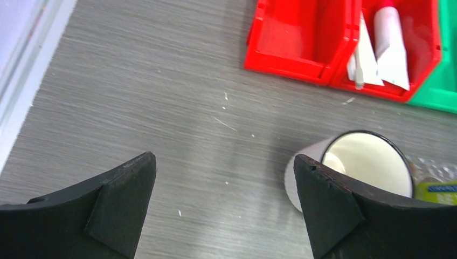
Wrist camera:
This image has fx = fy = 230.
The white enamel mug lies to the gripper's right.
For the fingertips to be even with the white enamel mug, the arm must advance 5.1 centimeters.
